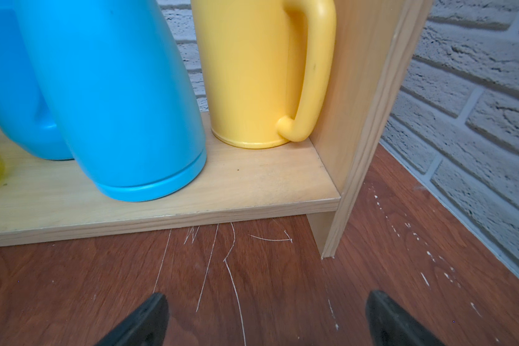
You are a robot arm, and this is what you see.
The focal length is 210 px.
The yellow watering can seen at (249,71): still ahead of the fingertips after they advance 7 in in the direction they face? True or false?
false
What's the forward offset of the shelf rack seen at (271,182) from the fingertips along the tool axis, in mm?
85 mm
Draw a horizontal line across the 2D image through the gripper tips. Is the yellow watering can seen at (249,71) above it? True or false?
true
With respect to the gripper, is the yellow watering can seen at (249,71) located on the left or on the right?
left
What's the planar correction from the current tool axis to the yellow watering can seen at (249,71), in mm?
left 16 mm / up 88 mm
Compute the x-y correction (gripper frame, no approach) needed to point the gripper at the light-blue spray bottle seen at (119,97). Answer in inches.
left 3.1 in / up 3.0 in
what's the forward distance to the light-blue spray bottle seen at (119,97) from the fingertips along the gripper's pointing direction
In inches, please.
2.2 in
